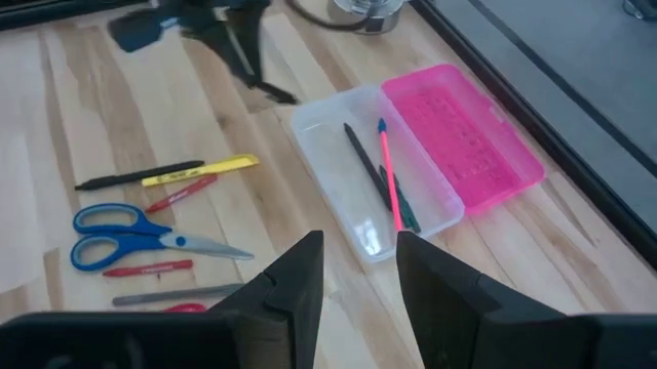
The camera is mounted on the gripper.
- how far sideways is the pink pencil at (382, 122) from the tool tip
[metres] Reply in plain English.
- Lining my fingers up with the pink pencil at (382, 122) takes a sideways move of 0.062 m right.
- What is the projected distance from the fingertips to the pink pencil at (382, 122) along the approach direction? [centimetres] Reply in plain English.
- The fingertips would come level with the pink pencil at (382, 122) after a forward move of 36.1 cm.
